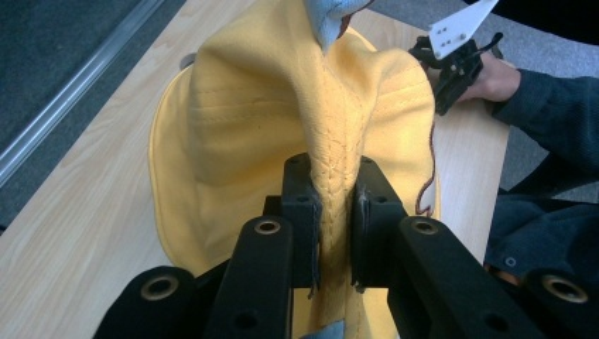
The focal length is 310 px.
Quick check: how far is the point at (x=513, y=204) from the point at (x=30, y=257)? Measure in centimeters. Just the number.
70.9
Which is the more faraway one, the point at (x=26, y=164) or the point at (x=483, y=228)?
point at (x=26, y=164)
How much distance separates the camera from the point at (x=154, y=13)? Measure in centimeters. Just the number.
133.7
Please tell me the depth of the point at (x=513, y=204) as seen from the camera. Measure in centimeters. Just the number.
50.4
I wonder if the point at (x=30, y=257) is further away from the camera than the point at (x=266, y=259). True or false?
True.
